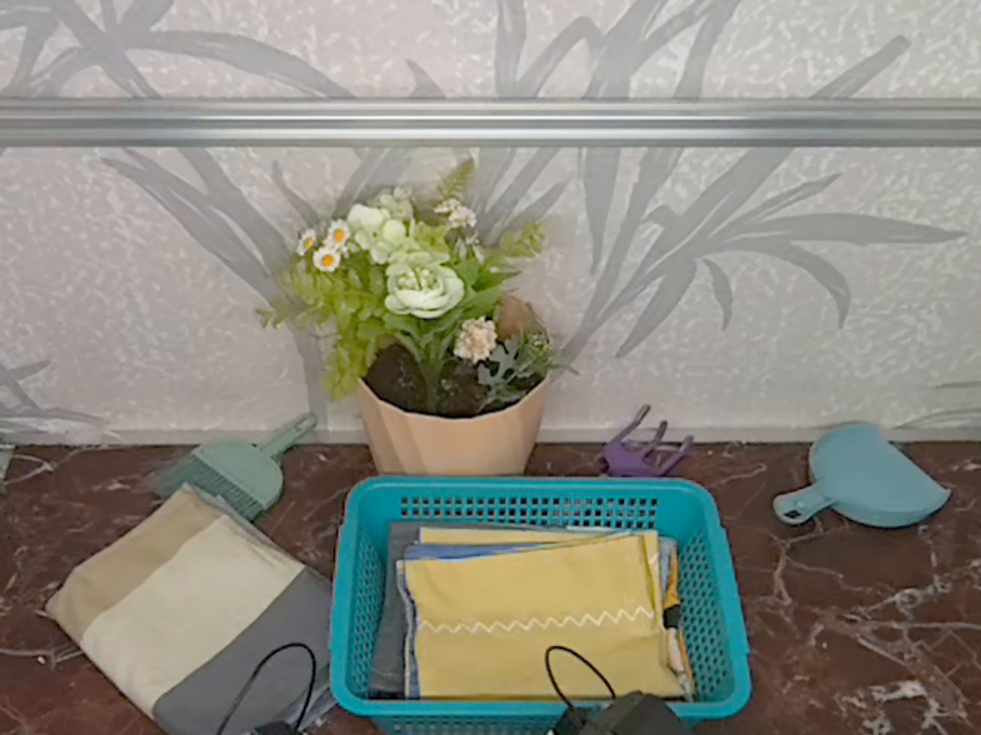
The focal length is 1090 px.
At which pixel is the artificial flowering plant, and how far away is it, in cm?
(403, 292), 91.4 cm
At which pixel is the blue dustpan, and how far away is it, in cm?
(857, 471), 120.2 cm
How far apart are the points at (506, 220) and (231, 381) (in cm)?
36.2
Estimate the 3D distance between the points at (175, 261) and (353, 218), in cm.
27.5
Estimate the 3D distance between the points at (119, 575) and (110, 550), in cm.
3.0
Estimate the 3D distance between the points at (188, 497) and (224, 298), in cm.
21.0
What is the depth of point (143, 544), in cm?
110.1
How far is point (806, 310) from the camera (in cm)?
115.7
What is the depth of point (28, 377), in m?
1.215
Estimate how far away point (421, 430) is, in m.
1.030
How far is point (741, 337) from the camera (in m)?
1.180
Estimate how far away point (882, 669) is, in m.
1.050
